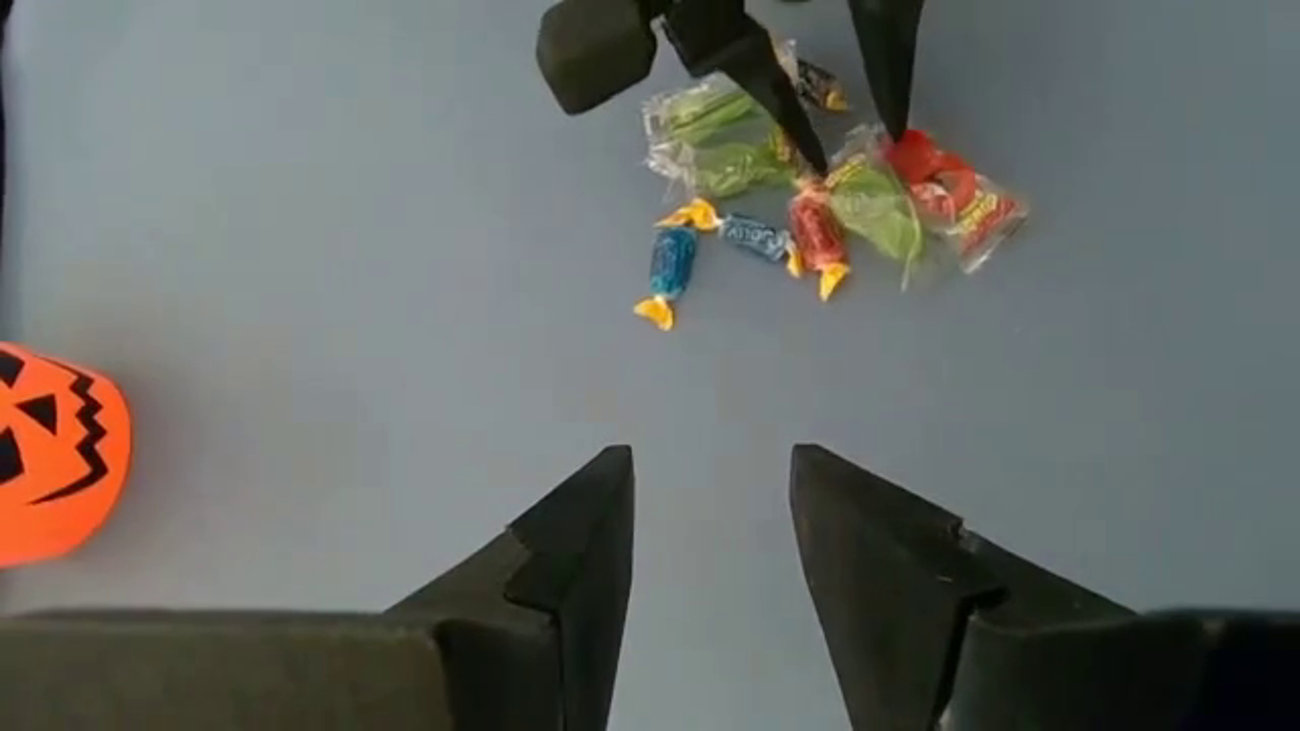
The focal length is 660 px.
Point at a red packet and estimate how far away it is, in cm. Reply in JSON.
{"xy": [971, 214], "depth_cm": 26.5}
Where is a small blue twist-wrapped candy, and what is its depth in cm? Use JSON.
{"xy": [675, 242], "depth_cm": 29.8}
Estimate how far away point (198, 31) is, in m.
0.446
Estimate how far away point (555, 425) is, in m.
0.304
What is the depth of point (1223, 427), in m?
0.231
